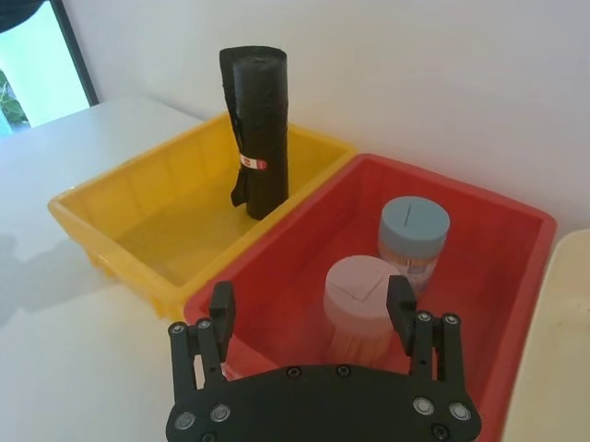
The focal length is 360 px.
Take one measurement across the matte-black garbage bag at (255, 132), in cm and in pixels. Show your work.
True span ≈ 4.6 cm
Endpoints: (234, 133), (286, 131)
Span in the image = √((286 - 234)² + (133 - 131)²) = 52 px
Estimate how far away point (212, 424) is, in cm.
9.8
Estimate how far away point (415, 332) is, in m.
0.147
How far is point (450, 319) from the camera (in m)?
0.149
